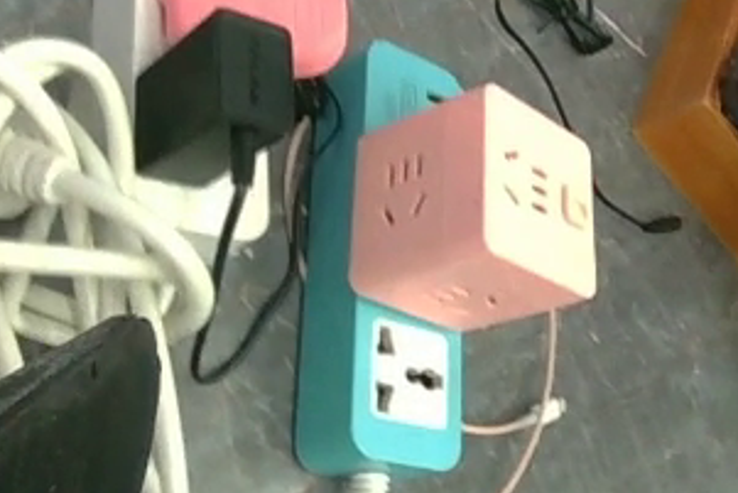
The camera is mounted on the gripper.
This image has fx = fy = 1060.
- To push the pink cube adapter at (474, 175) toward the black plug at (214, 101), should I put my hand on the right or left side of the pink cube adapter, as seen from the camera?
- Right.
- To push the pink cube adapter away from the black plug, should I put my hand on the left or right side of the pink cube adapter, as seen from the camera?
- Left.
